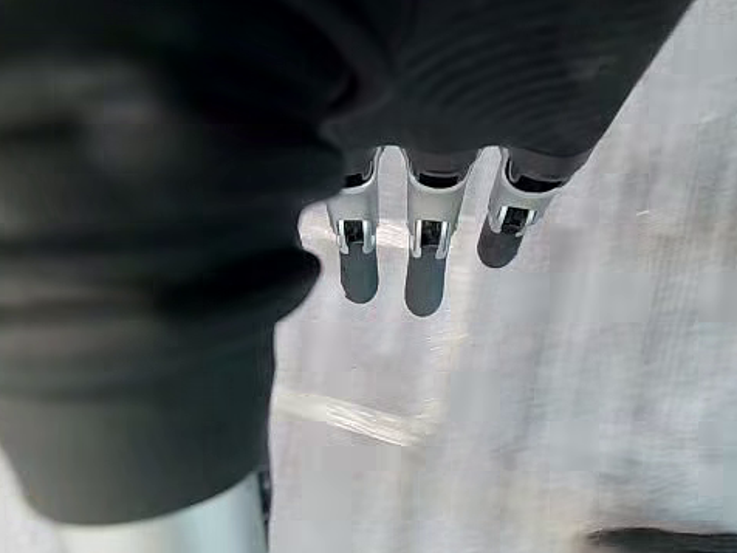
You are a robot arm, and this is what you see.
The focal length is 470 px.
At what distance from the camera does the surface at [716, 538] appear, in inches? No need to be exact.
17 in
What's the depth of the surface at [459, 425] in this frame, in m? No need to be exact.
0.55 m
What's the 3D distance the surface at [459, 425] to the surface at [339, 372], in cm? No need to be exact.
18 cm
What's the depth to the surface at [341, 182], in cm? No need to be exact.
6 cm
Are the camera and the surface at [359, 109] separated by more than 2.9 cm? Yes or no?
yes
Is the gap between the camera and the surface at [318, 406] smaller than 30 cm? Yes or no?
no
